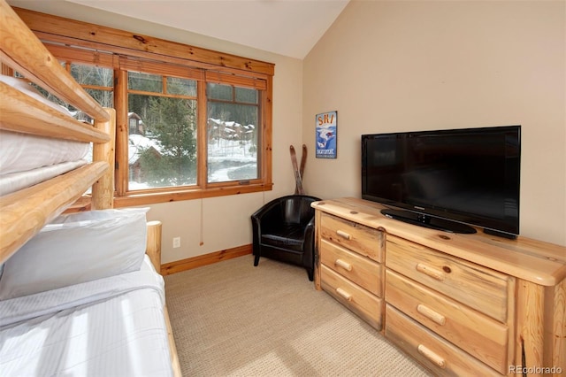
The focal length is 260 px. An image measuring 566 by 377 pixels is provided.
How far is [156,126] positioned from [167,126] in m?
0.10

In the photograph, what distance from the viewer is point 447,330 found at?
145 cm

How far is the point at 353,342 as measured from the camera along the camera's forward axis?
180cm

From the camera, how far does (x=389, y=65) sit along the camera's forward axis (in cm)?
241

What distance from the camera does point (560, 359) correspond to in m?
1.17

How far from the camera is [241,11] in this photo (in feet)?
8.57

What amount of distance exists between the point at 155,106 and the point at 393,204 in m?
2.46

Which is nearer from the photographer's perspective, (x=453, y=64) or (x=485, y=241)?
(x=485, y=241)

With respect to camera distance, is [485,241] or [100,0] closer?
[485,241]

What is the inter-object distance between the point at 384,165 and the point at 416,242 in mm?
812

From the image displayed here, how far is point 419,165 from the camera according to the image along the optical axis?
1913 mm

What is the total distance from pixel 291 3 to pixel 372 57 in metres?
1.00

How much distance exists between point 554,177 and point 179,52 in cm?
314

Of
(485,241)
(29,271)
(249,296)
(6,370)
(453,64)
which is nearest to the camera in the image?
(6,370)

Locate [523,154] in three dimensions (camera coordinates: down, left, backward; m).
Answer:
(-0.21, -1.50, -1.64)

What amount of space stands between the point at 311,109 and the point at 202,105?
136 centimetres

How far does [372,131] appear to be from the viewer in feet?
8.54

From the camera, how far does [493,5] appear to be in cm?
172

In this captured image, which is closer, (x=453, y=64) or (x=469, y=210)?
(x=469, y=210)

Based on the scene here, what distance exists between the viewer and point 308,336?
186 cm

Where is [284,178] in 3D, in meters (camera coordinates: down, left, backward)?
(-0.14, -0.02, -3.50)

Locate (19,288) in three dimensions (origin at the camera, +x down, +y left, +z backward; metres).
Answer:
(0.46, 1.19, -1.19)

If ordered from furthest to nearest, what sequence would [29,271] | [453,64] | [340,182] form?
[340,182] → [453,64] → [29,271]
